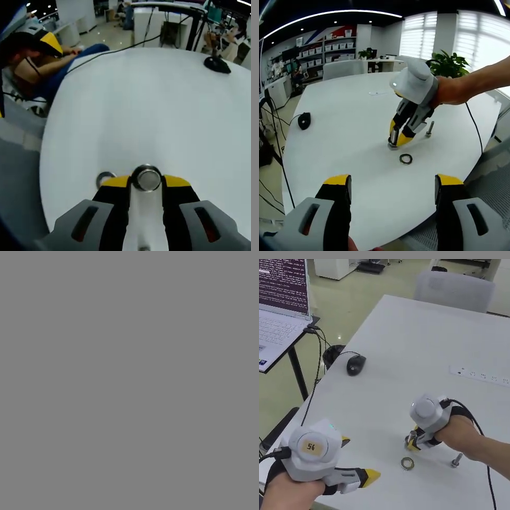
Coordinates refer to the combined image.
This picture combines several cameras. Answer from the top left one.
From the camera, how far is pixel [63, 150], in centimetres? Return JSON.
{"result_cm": 17.4}

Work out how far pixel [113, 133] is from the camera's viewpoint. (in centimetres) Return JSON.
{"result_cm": 17.4}

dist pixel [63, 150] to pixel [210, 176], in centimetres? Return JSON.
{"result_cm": 24.8}

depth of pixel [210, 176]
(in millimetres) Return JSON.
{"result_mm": 119}

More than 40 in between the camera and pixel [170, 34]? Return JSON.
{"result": true}

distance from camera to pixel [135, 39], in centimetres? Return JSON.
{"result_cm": 167.3}

